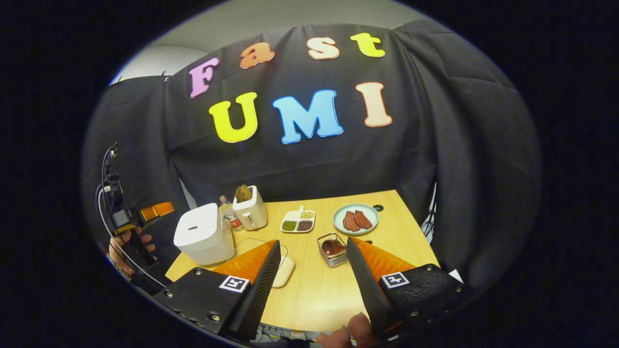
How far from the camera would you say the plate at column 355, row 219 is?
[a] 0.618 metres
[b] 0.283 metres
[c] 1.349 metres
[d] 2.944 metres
[a]
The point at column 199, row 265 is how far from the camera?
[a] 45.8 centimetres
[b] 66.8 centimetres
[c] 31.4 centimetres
[a]
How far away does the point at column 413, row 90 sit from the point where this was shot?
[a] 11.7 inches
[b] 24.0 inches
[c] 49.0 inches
[b]
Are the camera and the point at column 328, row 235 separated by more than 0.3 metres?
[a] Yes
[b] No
[a]
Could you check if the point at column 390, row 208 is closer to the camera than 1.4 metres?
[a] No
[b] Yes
[b]
